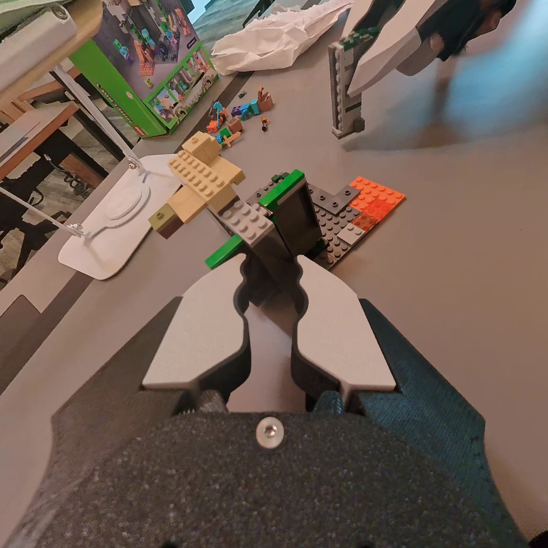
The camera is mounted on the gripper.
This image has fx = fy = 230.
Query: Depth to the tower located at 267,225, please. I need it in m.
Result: approximately 0.118 m
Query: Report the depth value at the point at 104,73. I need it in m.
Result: approximately 0.362 m
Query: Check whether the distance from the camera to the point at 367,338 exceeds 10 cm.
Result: nope
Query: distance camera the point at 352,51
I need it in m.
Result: approximately 0.183 m
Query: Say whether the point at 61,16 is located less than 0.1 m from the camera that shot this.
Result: nope
